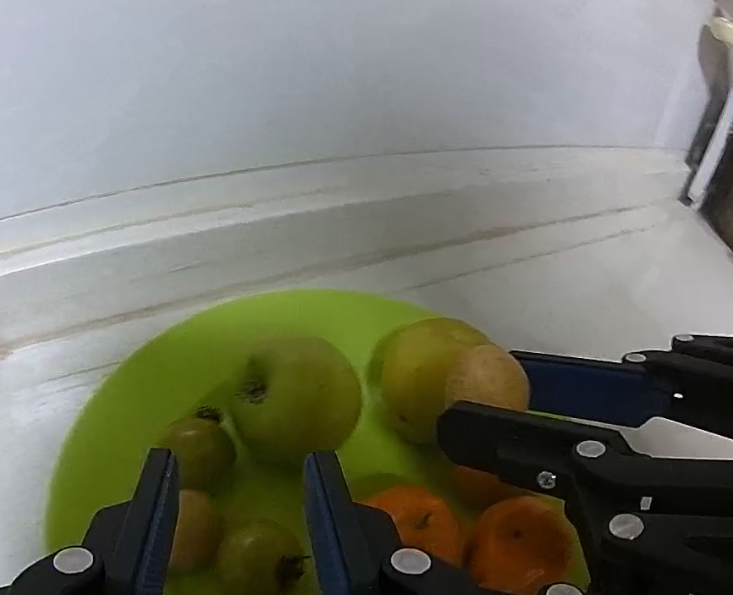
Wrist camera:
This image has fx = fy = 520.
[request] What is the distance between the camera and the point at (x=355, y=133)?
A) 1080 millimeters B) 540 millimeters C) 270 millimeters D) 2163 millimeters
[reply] C
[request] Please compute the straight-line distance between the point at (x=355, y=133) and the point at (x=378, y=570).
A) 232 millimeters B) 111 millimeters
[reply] A
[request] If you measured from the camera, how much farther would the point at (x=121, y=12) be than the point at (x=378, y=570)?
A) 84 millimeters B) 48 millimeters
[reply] A
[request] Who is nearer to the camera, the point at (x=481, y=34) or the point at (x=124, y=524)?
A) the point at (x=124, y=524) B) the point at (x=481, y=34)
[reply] A
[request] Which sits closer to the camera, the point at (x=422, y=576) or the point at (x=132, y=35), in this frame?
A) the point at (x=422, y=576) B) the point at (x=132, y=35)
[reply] A
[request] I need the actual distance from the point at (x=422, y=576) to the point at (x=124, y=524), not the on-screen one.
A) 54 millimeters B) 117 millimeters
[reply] A
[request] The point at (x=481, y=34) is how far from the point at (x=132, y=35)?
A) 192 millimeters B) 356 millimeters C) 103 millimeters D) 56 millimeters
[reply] A
